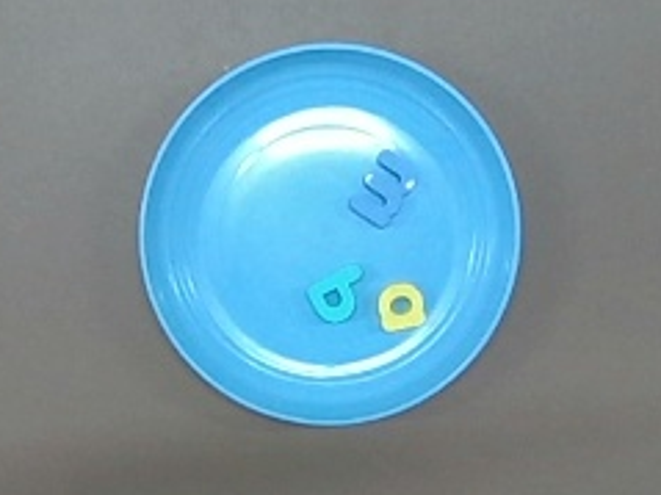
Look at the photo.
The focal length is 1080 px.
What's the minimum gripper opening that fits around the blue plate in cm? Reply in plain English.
19.7 centimetres, roughly.
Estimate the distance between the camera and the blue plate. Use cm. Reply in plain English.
The blue plate sits about 57.1 centimetres away.
